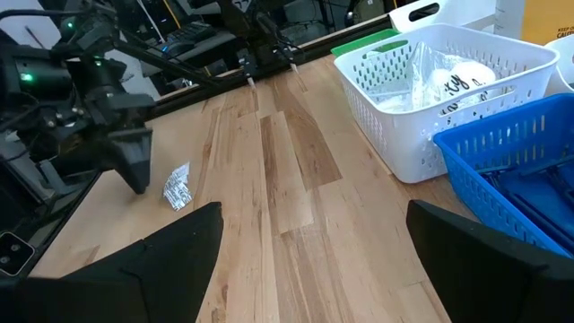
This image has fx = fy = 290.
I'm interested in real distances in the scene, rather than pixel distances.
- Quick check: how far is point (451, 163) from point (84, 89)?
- 45.0 centimetres
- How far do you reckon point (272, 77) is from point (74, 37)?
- 39.1 centimetres
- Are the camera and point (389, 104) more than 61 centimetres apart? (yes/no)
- no
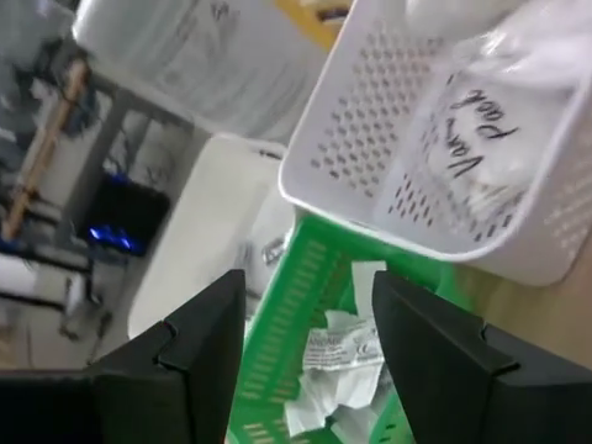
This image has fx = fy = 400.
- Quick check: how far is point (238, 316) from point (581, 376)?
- 6.5 centimetres
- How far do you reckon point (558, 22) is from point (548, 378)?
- 19.1 centimetres
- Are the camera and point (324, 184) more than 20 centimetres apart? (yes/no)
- yes
